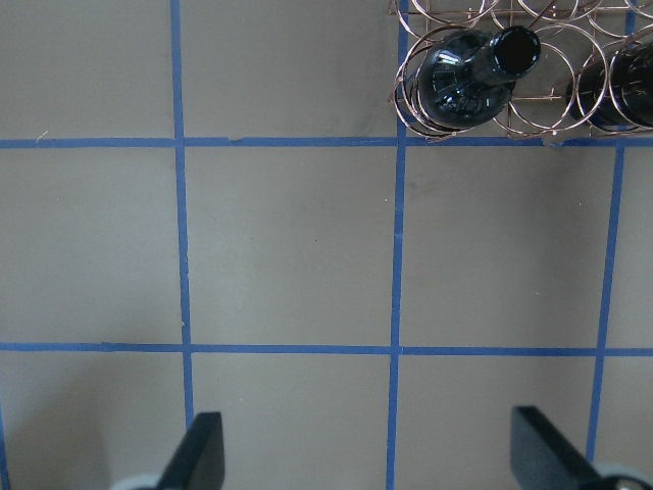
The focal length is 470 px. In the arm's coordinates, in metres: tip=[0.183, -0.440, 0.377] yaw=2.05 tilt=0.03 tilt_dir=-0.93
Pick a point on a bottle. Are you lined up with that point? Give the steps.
Bottle: pixel (467, 74)
Going straight down, the gripper lands at: (351, 263)
Offset right in the image: about 0.076 m
Offset up in the image: about 0.155 m
Image right, in the arm's axes = (cos(yaw), sin(yaw)) = (cos(2.05), sin(2.05)) = (-0.461, 0.887)
Image up, in the arm's axes = (-sin(yaw), cos(yaw)) = (-0.887, -0.461)
Move = offset right * image right + offset up * image up = 0.076 * (-0.461, 0.887) + 0.155 * (-0.887, -0.461) = (-0.173, -0.004) m
Target = tip + move = (0.183, -0.440) + (-0.173, -0.004) = (0.010, -0.444) m
Length of the move = sqrt((-0.173)^2 + (-0.004)^2) = 0.173 m
Lined up (within 0.02 m)? 0.173 >= 0.02, so no
